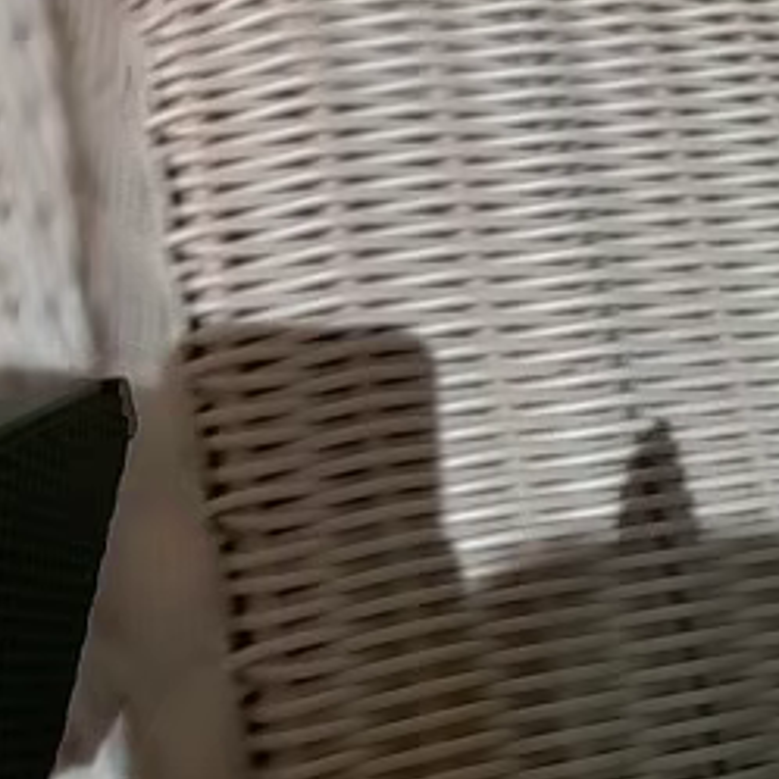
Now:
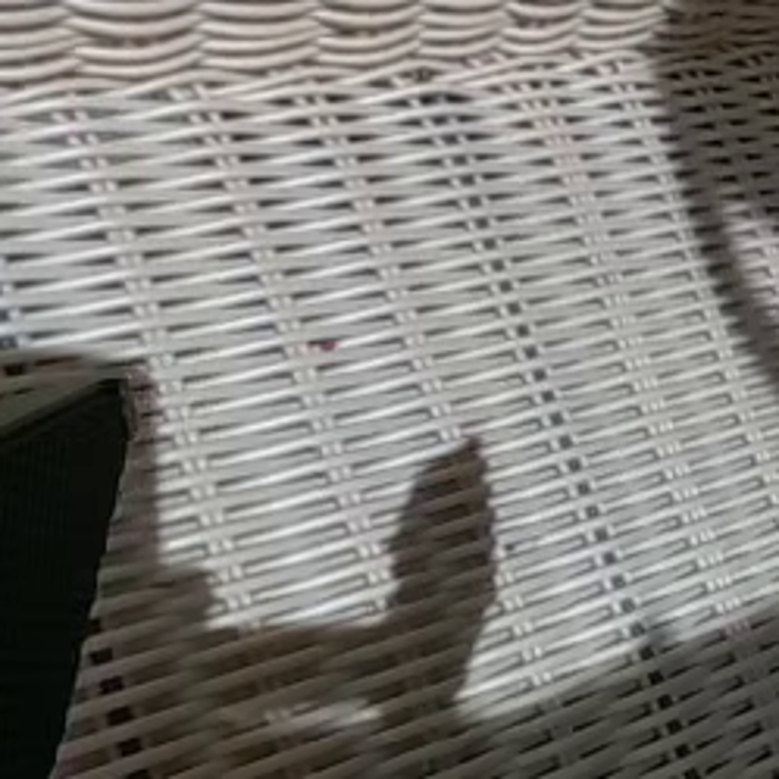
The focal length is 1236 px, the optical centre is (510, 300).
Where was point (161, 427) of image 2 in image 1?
[690, 263]
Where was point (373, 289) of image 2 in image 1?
out of view
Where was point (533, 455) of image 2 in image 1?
out of view
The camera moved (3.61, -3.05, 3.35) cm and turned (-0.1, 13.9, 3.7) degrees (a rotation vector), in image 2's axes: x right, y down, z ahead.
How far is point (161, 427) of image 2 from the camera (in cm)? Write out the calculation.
Same point in image 1: (690, 263)
Lens distortion: small
Without the rotation = (690, 263) rotated by (0.1, -13.9, -3.7) degrees = (386, 259)
Parallax in x = 386 - 161 = 225 px
Pixels from centre = 386 - 510 = -124 px
Depth = (focal length * move right - pixels from centre * move ahead) / parallax = (1236 * 3.61 - (-124) * 3.35) / 225 = (4461.96 - (-415.4)) / 225 = 4877.36 / 225 = 21.7 cm
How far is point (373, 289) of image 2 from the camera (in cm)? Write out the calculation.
Same point in image 1: out of view, so can't triangulate
Depth ~ 24.2 cm
